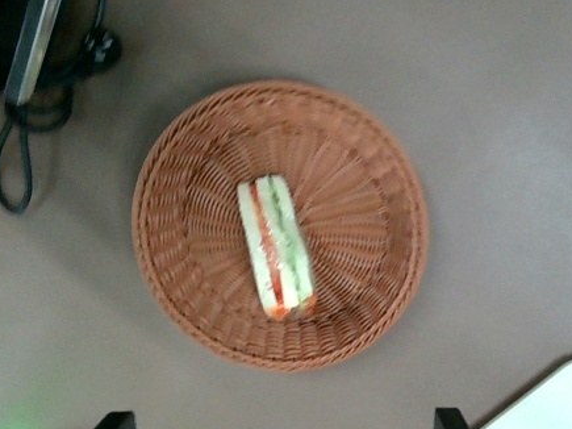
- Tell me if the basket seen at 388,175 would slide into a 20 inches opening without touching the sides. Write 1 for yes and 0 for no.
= 1
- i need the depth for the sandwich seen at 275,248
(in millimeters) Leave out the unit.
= 471
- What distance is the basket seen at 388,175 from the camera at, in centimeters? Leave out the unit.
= 50.4
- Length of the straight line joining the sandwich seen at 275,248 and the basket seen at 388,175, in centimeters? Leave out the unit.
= 13.2
